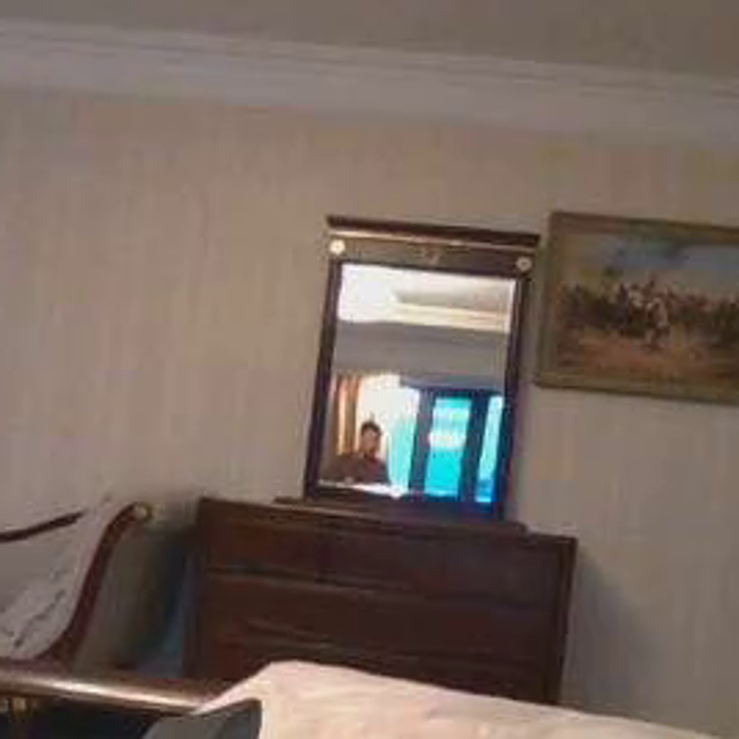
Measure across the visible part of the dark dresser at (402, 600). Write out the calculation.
Actual span ≈ 110.3 cm
Edges: (197, 587), (566, 612)
Apparent span = sqrt((566 - 197)^2 + (612 - 587)^2) = 370 px
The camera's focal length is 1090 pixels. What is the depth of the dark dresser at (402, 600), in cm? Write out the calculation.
Depth = focal length * actual span / apparent span = 1090 * 110.3 / 370 = 324.9 cm
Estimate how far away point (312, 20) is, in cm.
358.9
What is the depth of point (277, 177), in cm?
381.8
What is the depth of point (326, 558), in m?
3.250
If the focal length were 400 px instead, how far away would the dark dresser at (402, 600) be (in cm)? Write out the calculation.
Depth = focal length * actual span / apparent span = 400 * 110.3 / 370 = 119.2 cm
